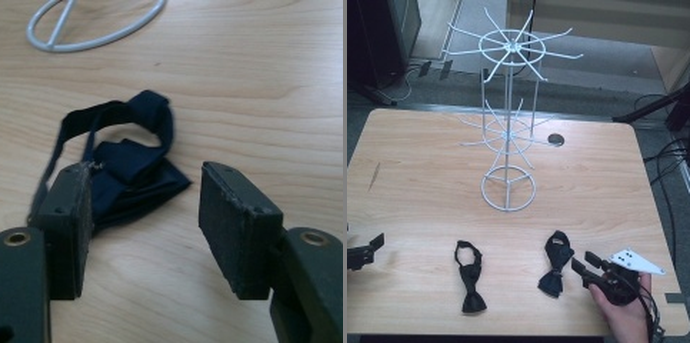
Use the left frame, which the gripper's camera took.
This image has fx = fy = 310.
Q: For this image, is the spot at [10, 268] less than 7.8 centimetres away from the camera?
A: Yes
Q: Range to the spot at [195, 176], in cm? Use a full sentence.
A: The range from the camera to the spot at [195, 176] is 16 centimetres.
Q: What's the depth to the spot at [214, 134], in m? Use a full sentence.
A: The camera is separated from the spot at [214, 134] by 0.17 metres.
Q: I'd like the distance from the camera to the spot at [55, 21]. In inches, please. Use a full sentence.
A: The range from the camera to the spot at [55, 21] is 11 inches.
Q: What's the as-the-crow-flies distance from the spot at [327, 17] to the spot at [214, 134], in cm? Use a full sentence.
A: The direct distance between the spot at [327, 17] and the spot at [214, 134] works out to 12 centimetres.
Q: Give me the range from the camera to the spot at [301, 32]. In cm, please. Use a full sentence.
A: The spot at [301, 32] lies at roughly 22 centimetres from the camera.
